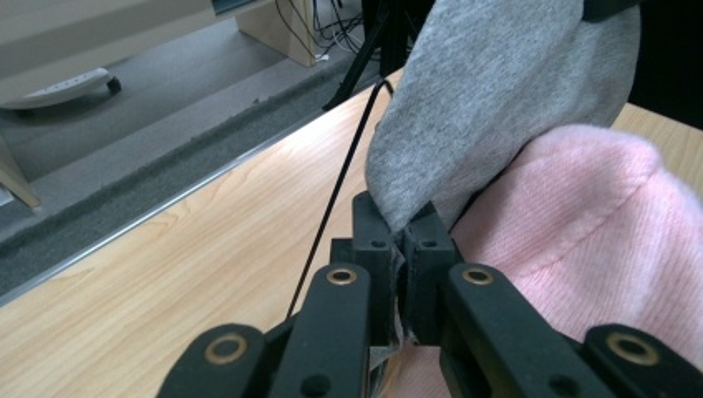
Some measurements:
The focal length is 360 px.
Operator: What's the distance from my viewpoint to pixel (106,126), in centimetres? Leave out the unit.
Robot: 136.2
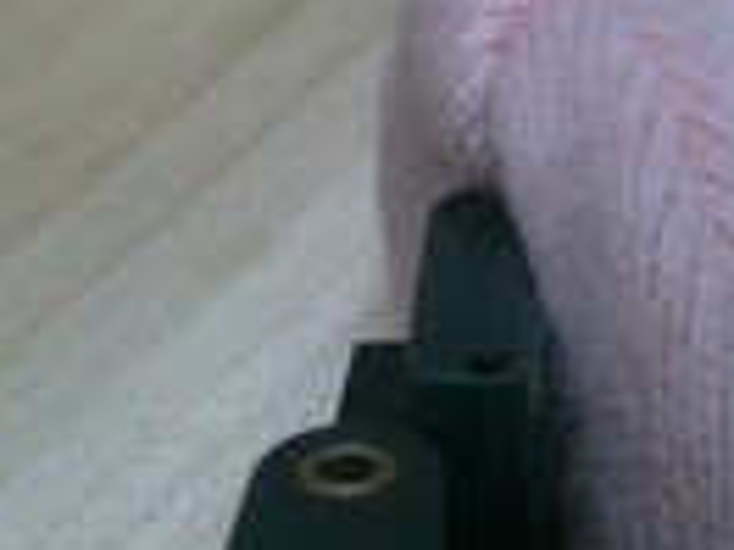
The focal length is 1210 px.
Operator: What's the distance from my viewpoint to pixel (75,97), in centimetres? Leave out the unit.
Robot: 16.2
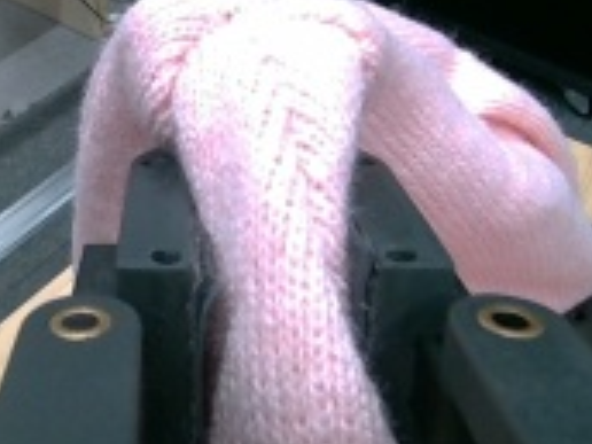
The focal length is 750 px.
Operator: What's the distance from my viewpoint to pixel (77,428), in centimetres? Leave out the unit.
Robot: 5.9
